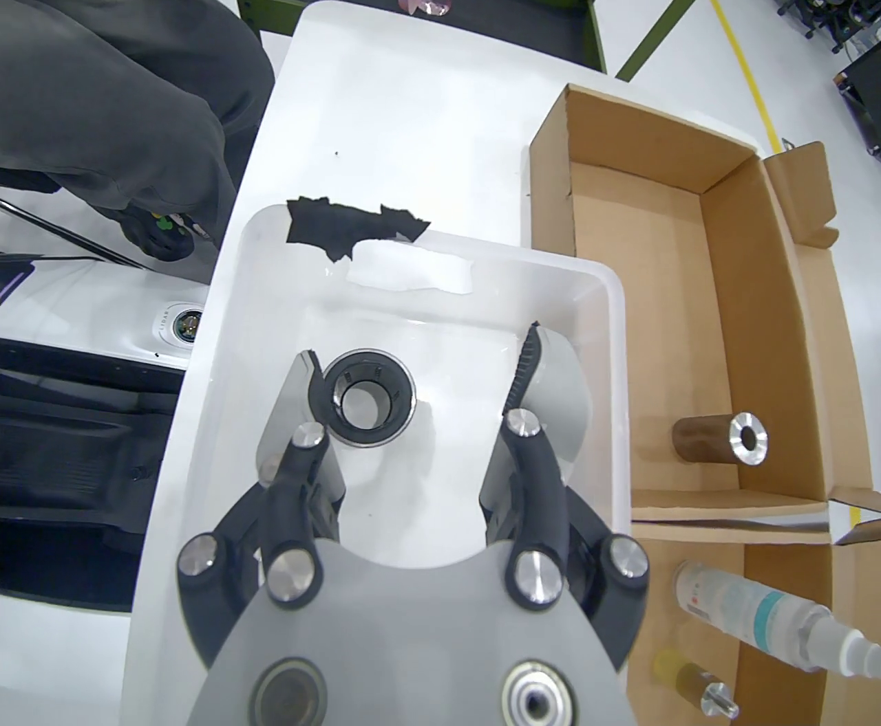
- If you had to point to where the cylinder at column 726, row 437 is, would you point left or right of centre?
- Right.
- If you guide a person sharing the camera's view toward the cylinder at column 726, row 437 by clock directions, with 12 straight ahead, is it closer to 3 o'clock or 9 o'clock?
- 3 o'clock.
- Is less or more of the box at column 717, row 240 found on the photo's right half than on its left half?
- More.
